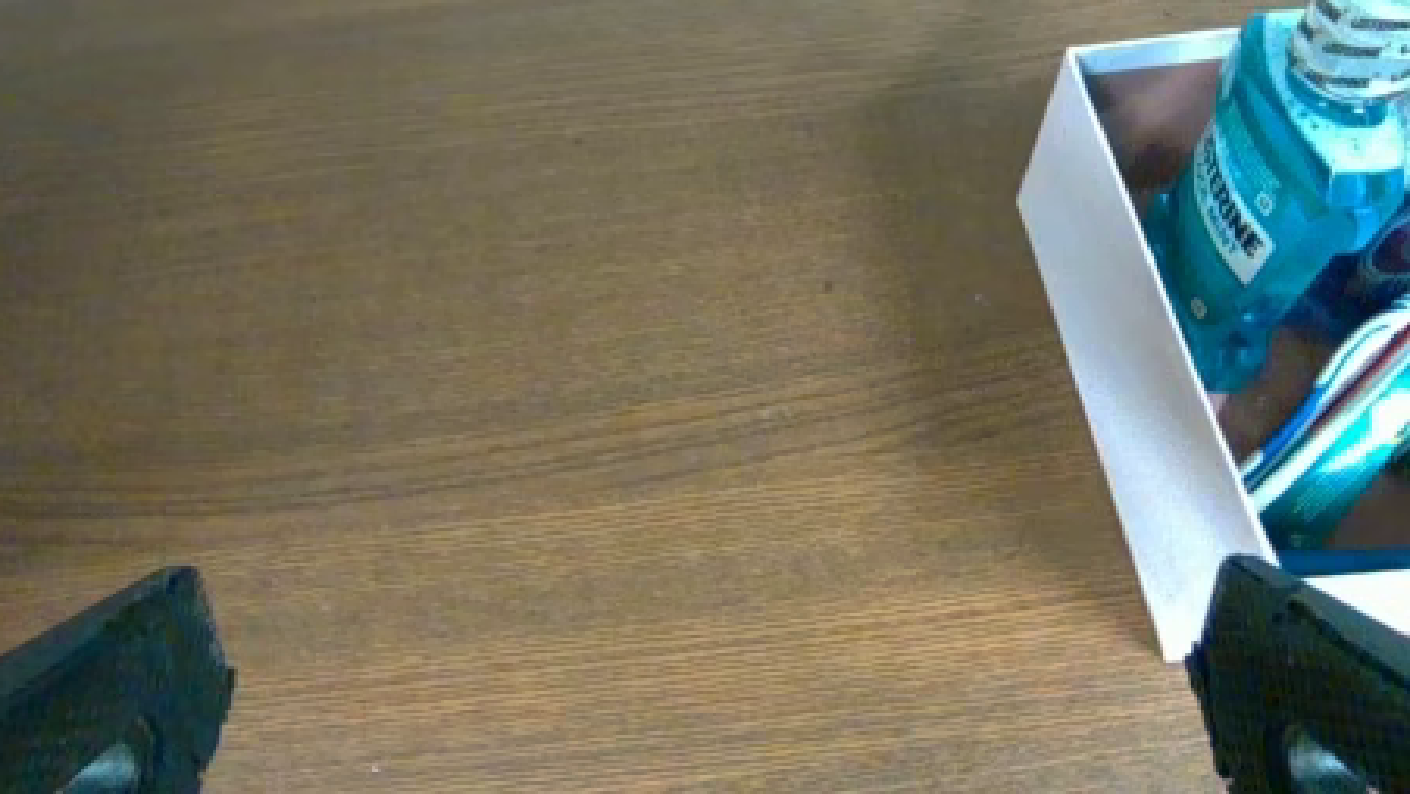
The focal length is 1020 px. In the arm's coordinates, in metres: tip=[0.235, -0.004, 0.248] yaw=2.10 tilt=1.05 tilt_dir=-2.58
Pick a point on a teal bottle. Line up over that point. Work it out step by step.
Teal bottle: pixel (1283, 198)
Where the gripper would land: below the picture
Offset right in the picture ≈ 0.156 m
Offset up in the picture ≈ 0.153 m
Picture right, in the arm's axes = (cos(yaw), sin(yaw)) = (cos(2.10), sin(2.10)) = (-0.505, 0.863)
Picture up, in the arm's axes = (-sin(yaw), cos(yaw)) = (-0.863, -0.505)
Move = offset right · picture right + offset up · picture up = 0.156 · (-0.505, 0.863) + 0.153 · (-0.863, -0.505) = (-0.211, 0.057) m
Target = tip + move = (0.235, -0.004) + (-0.211, 0.057) = (0.024, 0.053) m
Length of the move = √((-0.211)² + 0.057²) = 0.219 m
Already lined up (within 0.02 m)? 0.219 ≥ 0.02, so no
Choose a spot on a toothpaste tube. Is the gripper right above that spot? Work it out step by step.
Toothpaste tube: pixel (1311, 489)
Where the gripper would land: below the picture
Offset right in the picture ≈ 0.184 m
Offset up in the picture ≈ 0.099 m
Picture right, in the arm's axes = (cos(yaw), sin(yaw)) = (cos(2.10), sin(2.10)) = (-0.505, 0.863)
Picture up, in the arm's axes = (-sin(yaw), cos(yaw)) = (-0.863, -0.505)
Move = offset right · picture right + offset up · picture up = 0.184 · (-0.505, 0.863) + 0.099 · (-0.863, -0.505) = (-0.178, 0.109) m
Target = tip + move = (0.235, -0.004) + (-0.178, 0.109) = (0.057, 0.105) m
Length of the move = √((-0.178)² + 0.109²) = 0.209 m
Lined up (within 0.02 m)? 0.209 ≥ 0.02, so no
